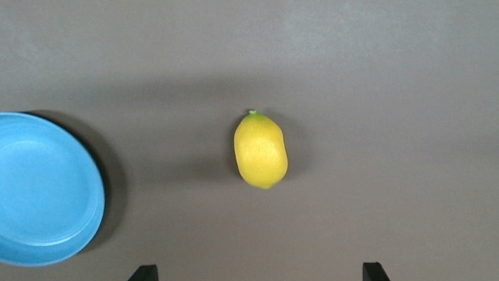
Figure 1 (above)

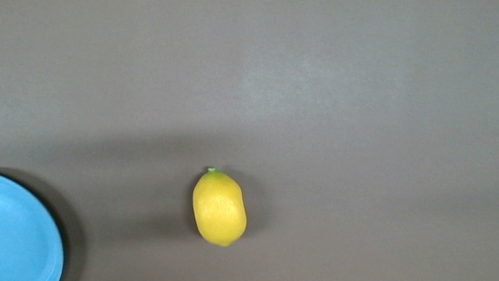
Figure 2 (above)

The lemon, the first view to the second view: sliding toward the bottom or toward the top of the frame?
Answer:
Toward the bottom.
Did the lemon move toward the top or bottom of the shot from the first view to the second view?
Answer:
Bottom.
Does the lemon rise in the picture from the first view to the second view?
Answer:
No.
